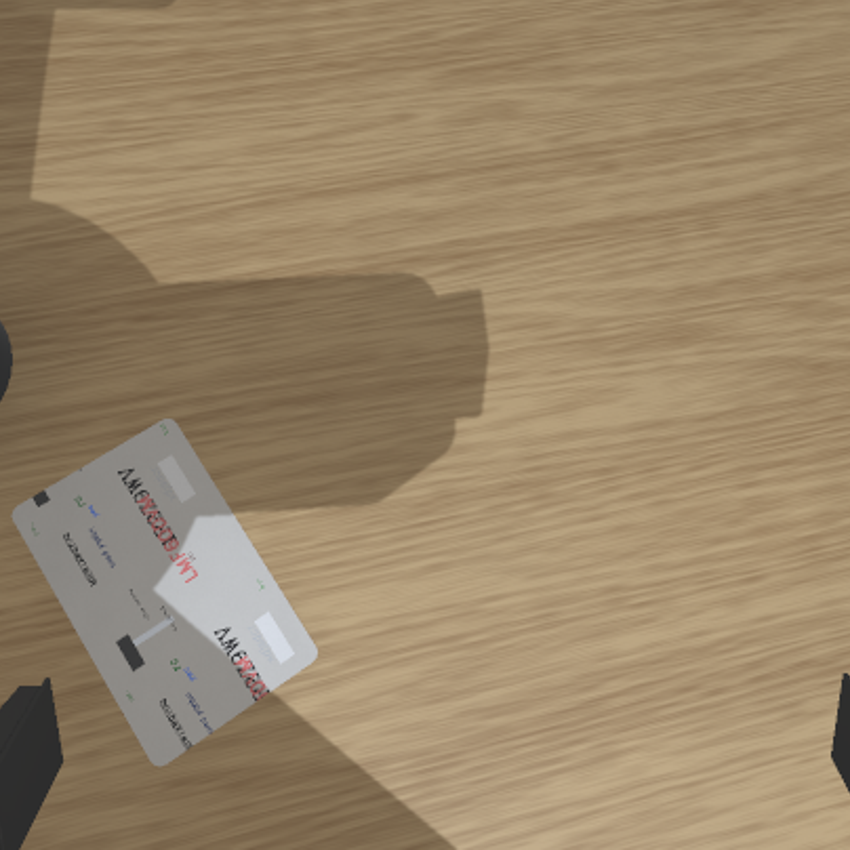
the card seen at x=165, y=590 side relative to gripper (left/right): left
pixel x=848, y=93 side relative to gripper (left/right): right
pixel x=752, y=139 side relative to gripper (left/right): right
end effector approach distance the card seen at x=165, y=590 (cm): 14.6
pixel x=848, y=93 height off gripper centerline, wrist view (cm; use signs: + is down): -5.4
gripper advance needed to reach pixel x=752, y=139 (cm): 26.3
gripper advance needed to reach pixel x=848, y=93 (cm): 28.1
